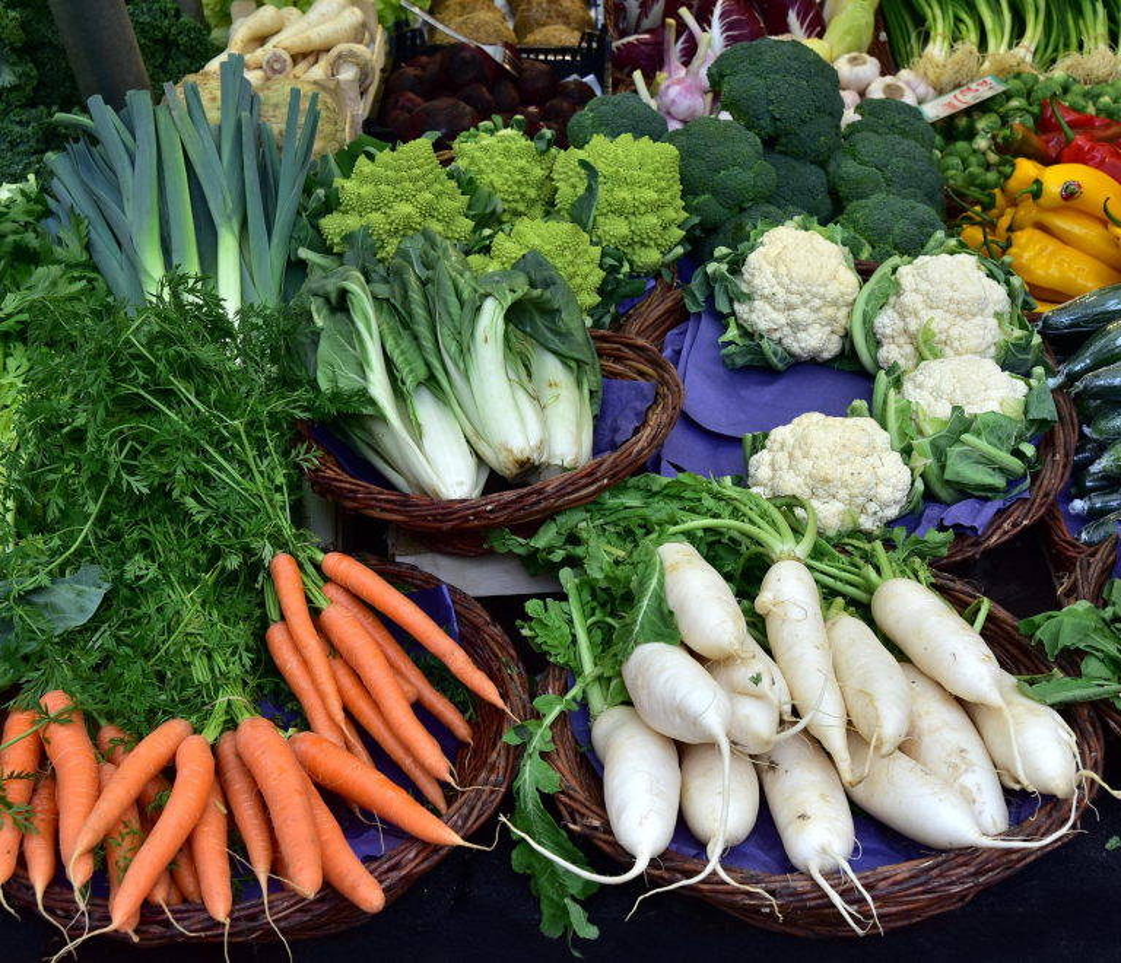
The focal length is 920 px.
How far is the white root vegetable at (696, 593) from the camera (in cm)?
162.9
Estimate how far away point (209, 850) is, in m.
1.492
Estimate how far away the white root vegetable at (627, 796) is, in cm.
152.0
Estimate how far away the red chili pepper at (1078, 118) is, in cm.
341.0
